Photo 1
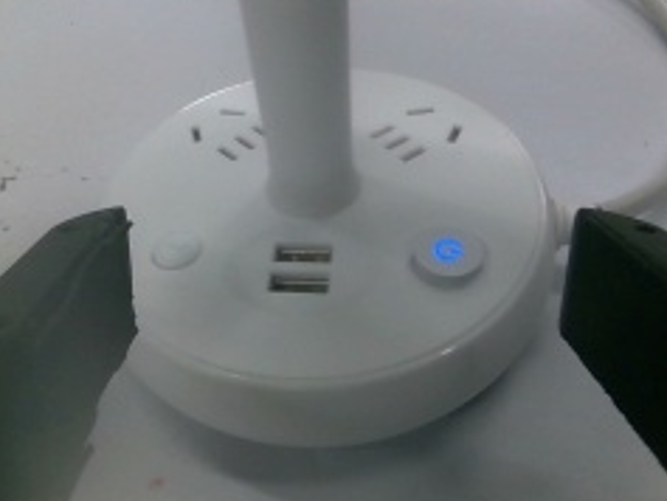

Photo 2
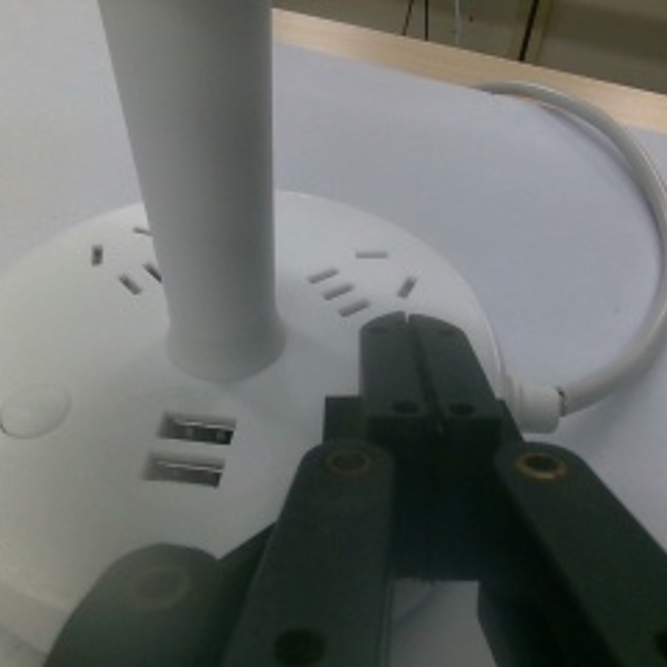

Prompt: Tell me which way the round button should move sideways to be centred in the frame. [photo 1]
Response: Left.

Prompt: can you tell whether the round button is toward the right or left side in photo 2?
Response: Left.

